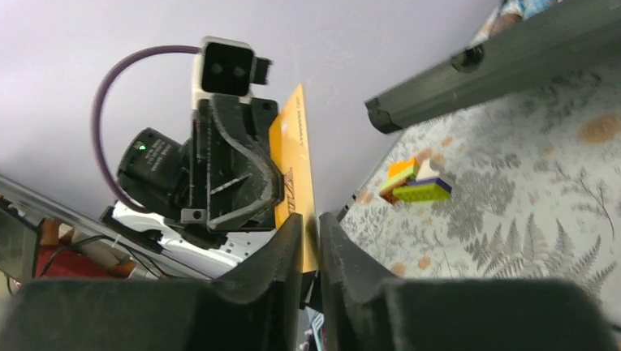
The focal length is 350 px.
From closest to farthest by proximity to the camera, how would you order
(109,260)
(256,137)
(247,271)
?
(247,271)
(256,137)
(109,260)

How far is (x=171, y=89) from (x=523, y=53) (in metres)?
0.644

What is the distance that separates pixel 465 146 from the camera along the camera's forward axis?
1.762 feet

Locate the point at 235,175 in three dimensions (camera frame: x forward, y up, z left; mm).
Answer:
(241, 0, 51)

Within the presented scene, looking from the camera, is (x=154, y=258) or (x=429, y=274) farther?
(x=154, y=258)

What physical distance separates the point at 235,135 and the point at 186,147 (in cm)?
11.3

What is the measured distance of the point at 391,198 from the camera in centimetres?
60.8

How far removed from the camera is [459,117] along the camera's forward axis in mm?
593

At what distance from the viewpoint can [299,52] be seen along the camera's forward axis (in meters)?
0.747

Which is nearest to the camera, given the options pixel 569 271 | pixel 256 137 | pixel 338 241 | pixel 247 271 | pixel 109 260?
pixel 247 271

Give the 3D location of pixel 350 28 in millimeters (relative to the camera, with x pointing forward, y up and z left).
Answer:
(751, 315, -85)

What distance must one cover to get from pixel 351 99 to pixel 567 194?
0.510 m

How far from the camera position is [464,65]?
29.4 centimetres

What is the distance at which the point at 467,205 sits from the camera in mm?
463

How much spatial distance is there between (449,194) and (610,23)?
1.059 ft

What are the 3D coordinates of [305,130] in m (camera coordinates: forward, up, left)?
(0.149, 0.019, 0.002)

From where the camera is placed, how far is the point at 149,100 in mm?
712

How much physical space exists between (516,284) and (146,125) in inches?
31.01

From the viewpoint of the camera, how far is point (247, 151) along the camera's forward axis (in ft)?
0.705

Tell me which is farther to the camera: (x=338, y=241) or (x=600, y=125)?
(x=600, y=125)

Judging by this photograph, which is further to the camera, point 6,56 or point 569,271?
point 6,56

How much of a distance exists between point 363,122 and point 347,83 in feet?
0.319

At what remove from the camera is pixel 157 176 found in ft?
1.027
